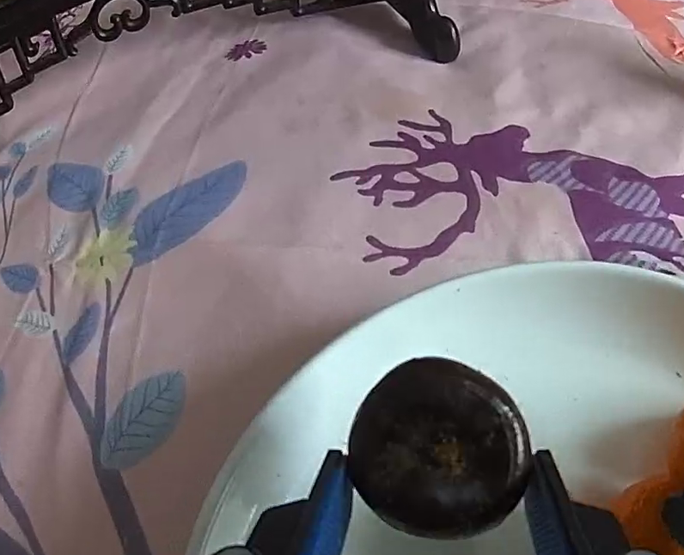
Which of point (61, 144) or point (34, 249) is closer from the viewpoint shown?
point (34, 249)

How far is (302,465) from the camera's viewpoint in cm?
14.6

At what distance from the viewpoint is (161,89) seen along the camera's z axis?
0.981 feet

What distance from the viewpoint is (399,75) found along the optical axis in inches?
11.66

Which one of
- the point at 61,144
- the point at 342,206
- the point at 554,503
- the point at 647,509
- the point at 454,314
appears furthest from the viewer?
the point at 61,144

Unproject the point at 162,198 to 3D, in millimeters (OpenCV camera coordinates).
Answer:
(-86, -38, 240)

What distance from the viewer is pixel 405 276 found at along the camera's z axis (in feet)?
0.679

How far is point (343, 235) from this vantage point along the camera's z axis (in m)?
0.221

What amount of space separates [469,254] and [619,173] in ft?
0.343

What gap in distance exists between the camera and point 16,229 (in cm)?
24.1

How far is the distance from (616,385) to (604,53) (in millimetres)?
266

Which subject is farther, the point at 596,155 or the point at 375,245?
the point at 596,155

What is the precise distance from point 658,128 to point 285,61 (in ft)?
0.757

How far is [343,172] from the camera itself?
24.4 cm

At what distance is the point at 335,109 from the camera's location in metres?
0.275

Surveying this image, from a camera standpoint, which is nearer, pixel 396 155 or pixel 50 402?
pixel 50 402

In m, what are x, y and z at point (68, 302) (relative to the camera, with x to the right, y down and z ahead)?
(-0.123, 0.008, 0.213)

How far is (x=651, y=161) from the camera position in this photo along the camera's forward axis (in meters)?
0.249

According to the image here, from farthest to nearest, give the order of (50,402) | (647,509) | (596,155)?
(596,155) > (50,402) > (647,509)

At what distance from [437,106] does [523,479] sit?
222 mm

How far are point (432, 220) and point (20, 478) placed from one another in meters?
0.204

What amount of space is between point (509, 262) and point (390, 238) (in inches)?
2.00

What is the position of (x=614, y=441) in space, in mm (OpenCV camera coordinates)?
(94, 57, 160)
